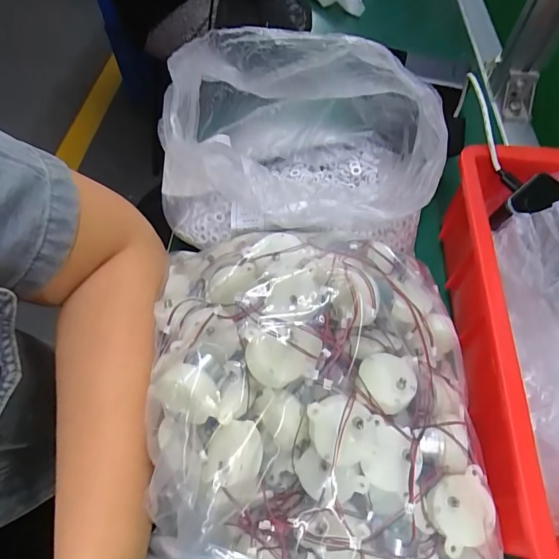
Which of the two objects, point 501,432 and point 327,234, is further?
point 327,234

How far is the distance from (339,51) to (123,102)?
5.293 feet

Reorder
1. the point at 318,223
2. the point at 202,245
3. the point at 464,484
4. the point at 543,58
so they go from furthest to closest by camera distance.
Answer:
the point at 543,58 > the point at 202,245 > the point at 318,223 > the point at 464,484

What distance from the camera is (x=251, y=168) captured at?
27.3 cm

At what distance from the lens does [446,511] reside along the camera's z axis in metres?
0.207

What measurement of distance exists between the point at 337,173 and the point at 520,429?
0.247 m

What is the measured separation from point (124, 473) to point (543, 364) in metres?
0.252

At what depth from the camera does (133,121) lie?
162.0 cm

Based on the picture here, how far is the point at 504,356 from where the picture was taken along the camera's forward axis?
257 millimetres

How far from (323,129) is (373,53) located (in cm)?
14.4

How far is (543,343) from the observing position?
0.240m

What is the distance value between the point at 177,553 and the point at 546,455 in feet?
0.701

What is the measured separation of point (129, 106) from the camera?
157.1 centimetres

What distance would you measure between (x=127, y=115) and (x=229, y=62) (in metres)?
1.589

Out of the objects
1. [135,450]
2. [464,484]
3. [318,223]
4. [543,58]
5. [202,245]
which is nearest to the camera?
[464,484]

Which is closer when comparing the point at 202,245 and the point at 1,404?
the point at 1,404

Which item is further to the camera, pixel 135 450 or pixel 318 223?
pixel 318 223

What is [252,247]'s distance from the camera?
0.832ft

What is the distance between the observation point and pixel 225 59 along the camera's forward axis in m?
0.235

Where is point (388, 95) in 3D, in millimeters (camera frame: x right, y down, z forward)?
(83, -141, 300)

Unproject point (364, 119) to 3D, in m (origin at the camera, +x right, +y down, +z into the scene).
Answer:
(0.073, -0.139, 0.340)

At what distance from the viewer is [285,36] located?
0.222 meters

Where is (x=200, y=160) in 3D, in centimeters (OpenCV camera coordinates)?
(-6.1, -9.2, 30.8)
